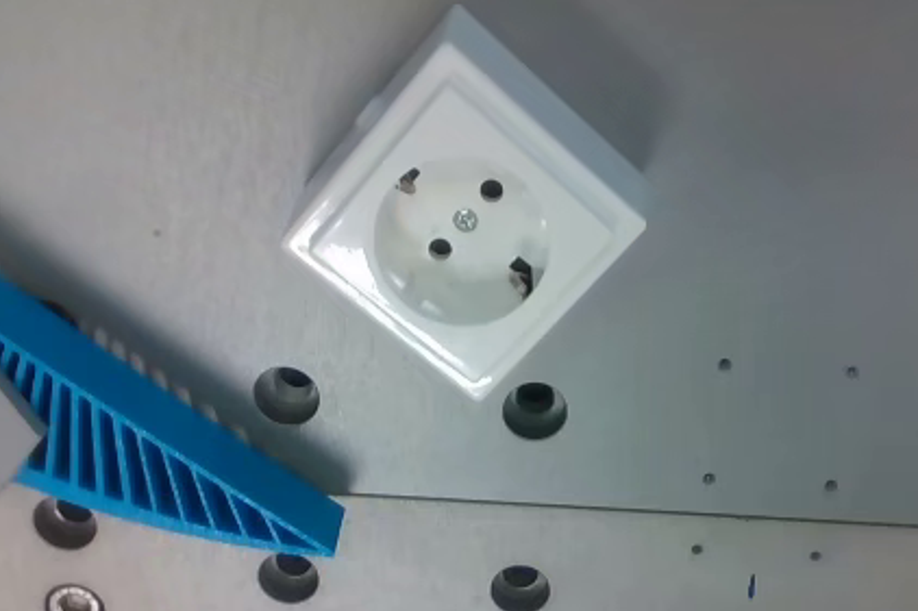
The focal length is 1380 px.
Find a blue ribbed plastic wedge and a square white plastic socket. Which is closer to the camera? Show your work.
Blue ribbed plastic wedge: at (129, 451), depth ≈ 35.4 cm
Square white plastic socket: at (473, 207), depth ≈ 31.6 cm
Depths: 31.6 < 35.4
Closer: square white plastic socket
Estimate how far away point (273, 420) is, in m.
0.381
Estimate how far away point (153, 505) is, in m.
0.354
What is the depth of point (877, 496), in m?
0.398
